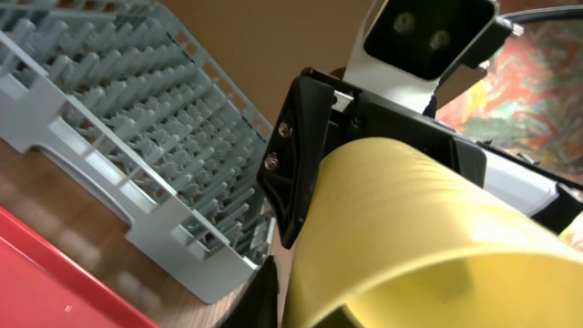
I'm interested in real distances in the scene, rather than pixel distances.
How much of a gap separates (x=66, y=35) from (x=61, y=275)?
1.173ft

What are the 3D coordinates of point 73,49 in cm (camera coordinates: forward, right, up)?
(46.1, -34.5, 18.2)

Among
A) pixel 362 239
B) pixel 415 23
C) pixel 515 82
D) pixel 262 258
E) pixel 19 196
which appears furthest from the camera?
pixel 515 82

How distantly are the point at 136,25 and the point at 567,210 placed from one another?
2.652 ft

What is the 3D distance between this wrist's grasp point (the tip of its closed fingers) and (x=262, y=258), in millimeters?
352

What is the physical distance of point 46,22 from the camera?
0.415m

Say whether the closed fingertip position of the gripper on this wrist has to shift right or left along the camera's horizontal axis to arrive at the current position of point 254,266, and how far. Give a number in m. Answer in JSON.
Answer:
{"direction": "left", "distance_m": 0.050}

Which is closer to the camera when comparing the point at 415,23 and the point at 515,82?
the point at 415,23

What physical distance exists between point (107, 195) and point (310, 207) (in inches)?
13.82

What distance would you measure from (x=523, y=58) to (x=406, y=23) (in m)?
2.553

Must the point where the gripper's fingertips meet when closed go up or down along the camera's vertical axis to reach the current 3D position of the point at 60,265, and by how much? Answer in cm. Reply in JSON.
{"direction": "down", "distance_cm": 6.9}

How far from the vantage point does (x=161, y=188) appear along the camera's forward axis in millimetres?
360

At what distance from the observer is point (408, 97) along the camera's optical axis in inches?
6.24

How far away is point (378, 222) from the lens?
63 millimetres

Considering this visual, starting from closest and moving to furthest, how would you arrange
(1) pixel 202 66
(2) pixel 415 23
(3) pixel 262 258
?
(2) pixel 415 23 → (3) pixel 262 258 → (1) pixel 202 66

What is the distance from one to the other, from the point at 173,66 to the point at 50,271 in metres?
0.519

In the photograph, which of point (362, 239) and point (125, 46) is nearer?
point (362, 239)

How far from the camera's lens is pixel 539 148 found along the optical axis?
219.6cm

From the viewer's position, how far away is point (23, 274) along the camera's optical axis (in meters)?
0.278

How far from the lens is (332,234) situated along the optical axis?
7.0 cm

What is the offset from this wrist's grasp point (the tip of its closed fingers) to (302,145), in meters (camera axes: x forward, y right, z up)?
(0.016, 0.005, 0.041)

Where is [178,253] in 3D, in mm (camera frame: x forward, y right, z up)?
(390, -150, -117)

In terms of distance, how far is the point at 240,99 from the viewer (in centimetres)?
77.9

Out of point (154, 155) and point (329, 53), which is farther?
point (329, 53)

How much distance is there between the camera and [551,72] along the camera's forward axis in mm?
2047

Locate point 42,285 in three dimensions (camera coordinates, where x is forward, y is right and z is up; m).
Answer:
(0.285, -0.243, -0.117)

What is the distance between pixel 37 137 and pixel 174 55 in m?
0.407
